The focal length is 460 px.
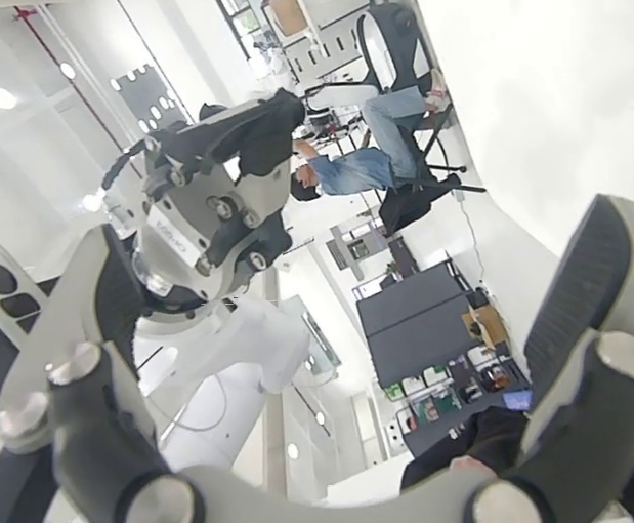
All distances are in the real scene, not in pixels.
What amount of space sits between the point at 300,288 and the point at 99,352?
5.83 metres

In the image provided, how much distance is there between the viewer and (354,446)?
584.6 cm

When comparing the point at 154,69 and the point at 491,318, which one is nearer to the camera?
the point at 491,318

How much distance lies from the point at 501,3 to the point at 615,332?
0.967 feet

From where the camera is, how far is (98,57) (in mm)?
6127

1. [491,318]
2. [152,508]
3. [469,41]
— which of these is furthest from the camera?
[491,318]

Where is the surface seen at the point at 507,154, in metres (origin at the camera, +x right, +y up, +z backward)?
(0.179, 0.102, -0.408)

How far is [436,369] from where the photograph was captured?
4780 millimetres

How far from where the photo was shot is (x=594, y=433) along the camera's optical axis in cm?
6.7

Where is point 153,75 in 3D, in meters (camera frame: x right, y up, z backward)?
(-2.277, 2.624, -6.145)

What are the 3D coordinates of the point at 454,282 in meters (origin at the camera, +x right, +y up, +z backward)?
(1.423, -0.179, -4.709)

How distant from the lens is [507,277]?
11.720ft

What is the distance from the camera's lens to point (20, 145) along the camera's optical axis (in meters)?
5.30

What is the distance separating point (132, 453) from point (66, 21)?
298.22 inches

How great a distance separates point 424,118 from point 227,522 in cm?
323.6

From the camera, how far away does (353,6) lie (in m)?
3.20

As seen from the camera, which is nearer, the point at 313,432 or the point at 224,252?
the point at 224,252

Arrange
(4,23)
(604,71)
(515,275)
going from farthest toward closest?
1. (4,23)
2. (515,275)
3. (604,71)

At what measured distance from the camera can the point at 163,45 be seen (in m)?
5.98

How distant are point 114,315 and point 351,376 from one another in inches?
240.90

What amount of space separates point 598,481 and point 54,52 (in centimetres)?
755.9

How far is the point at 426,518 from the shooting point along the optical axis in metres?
0.07

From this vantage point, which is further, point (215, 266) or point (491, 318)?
point (491, 318)
